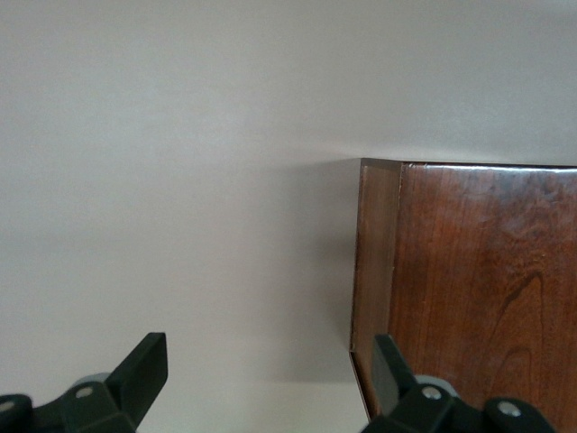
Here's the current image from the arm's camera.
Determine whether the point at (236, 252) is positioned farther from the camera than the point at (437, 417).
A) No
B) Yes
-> B
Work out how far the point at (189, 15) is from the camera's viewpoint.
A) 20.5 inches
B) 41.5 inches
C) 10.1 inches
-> A
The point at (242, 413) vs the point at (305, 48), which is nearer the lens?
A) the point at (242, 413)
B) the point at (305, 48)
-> B
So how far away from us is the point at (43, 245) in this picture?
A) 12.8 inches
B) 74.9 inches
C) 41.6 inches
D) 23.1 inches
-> D
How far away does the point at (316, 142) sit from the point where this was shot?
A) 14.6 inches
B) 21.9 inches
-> B
